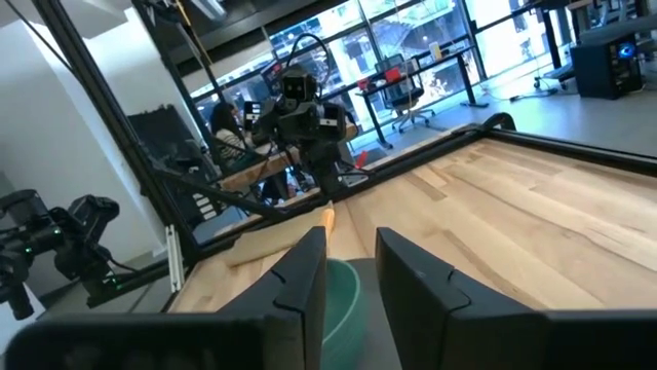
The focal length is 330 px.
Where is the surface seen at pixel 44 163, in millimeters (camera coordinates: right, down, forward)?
(-3144, -244, 3671)

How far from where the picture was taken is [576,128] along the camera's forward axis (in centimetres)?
277.9

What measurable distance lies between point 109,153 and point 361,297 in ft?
13.914

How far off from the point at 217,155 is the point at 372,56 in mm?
2913

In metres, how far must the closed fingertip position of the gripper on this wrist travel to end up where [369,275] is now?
0.345

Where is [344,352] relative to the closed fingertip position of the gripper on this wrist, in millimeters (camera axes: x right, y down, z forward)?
(3, 119, 167)

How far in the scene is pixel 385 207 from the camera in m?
0.637

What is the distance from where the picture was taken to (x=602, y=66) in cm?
310.8

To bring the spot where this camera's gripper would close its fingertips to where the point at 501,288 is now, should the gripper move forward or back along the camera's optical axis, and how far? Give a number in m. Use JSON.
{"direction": "forward", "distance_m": 0.226}

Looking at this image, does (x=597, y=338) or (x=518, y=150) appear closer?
(x=597, y=338)

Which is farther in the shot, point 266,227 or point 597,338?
point 266,227

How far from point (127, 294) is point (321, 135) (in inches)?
23.58

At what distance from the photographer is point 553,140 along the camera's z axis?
580 millimetres

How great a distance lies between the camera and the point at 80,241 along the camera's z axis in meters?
0.797

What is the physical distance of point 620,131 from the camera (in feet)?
8.047

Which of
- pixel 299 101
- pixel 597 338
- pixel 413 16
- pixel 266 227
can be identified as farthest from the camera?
pixel 413 16

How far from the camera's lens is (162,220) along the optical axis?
0.796 m

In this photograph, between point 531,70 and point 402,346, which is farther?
point 531,70

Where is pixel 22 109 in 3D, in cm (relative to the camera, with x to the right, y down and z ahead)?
(-327.8, -81.9, 354.8)

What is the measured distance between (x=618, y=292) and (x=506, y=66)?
194.35 inches

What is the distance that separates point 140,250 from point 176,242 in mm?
3673

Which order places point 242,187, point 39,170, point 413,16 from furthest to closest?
point 413,16, point 39,170, point 242,187

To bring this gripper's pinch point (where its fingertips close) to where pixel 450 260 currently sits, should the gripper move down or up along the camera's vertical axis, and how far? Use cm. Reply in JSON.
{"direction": "down", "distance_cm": 7.3}

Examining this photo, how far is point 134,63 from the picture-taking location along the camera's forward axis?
3.888 metres

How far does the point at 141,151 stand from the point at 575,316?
877 millimetres

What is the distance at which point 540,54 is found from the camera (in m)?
4.334

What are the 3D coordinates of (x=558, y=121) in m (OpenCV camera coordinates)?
(2.141, -0.594, 3.071)
